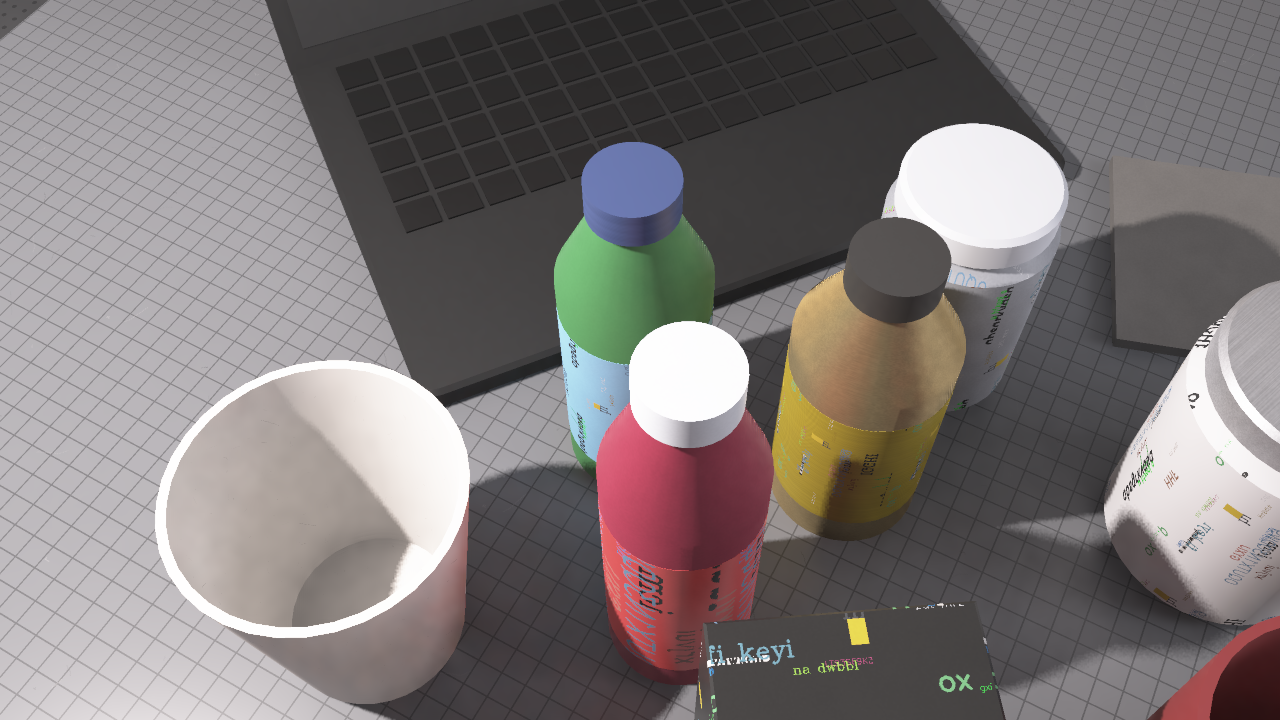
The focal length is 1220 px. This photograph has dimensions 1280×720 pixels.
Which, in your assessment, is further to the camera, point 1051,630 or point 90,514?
point 90,514

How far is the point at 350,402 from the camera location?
394 mm

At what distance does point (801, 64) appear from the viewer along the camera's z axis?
1.896 feet

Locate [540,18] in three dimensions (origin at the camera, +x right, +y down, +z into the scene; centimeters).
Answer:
(-4.9, -16.7, 59.7)

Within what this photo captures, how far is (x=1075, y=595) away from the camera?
0.441 m

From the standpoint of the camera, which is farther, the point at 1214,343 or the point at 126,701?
the point at 126,701

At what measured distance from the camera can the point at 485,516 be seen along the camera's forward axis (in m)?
0.461

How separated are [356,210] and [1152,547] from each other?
1.131ft

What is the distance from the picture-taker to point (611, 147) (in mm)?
366

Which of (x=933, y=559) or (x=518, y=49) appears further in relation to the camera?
(x=518, y=49)

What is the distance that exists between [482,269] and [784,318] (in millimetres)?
128

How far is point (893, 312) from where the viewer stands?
0.357 m

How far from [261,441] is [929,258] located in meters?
0.217

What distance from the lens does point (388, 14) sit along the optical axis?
58.2cm

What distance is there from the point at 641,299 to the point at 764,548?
0.416 ft

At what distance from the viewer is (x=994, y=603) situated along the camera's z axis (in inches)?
17.31

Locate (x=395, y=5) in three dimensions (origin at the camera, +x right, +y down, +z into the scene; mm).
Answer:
(-116, -169, 581)
